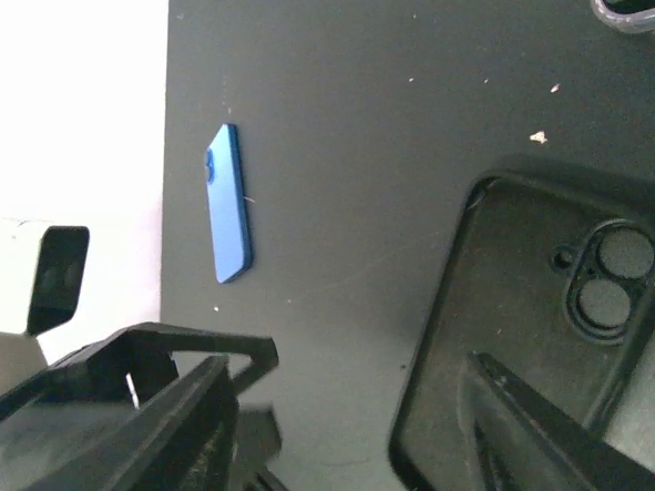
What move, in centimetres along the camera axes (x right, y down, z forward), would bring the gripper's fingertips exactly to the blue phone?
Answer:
(-10.8, -7.8, 32.0)
